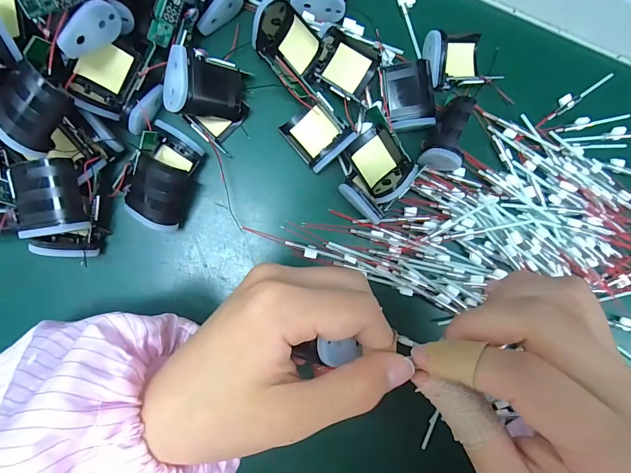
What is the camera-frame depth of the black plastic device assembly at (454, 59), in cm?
24.4
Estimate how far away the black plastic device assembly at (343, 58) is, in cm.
24.0
